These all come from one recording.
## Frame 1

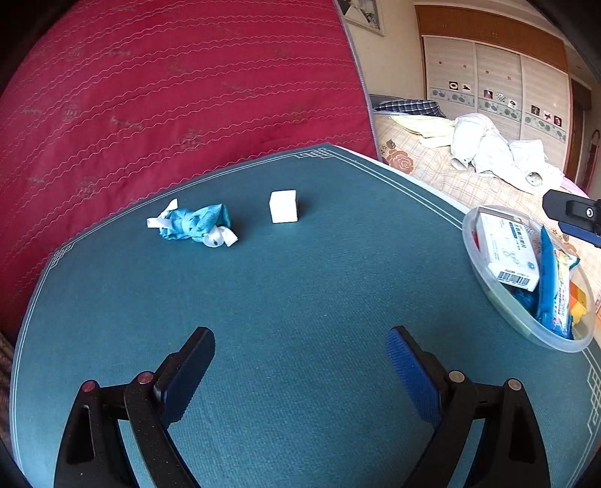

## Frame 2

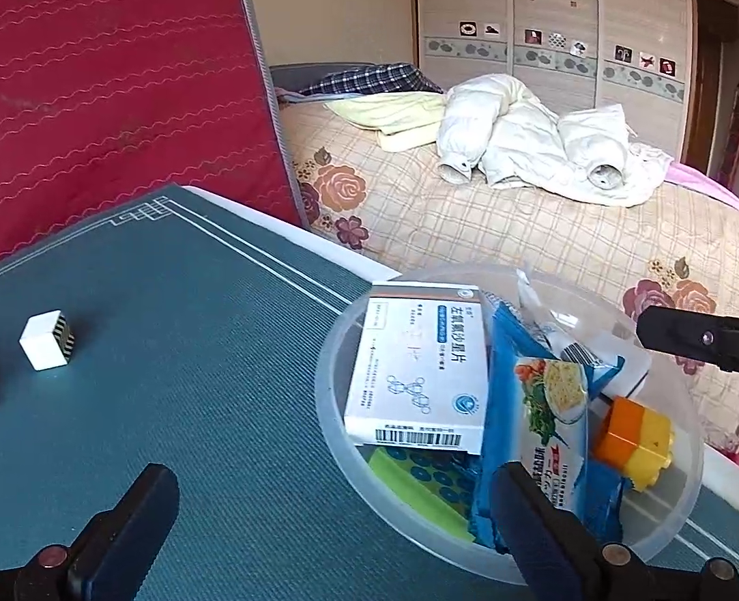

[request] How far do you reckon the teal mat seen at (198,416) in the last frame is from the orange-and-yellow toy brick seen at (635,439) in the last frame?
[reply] 24.0 cm
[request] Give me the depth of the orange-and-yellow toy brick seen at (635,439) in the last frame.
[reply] 17.6 cm
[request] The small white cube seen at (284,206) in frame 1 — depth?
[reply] 27.1 cm
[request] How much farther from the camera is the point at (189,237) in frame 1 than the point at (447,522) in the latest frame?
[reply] 13.2 cm
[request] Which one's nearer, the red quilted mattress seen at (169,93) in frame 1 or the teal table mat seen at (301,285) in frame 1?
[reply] The teal table mat
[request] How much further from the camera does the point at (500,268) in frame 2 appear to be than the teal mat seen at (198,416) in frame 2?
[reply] 8.1 cm
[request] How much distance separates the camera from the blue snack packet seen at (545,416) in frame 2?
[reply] 15.3 cm
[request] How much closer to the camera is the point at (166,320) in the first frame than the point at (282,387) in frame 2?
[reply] 5.5 cm
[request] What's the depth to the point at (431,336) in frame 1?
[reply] 15.9 cm
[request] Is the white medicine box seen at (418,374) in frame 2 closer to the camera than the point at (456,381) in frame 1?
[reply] No
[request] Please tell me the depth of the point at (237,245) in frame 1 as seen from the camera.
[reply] 26.3 cm
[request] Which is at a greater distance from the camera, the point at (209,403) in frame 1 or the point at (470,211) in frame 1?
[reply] The point at (470,211) in frame 1
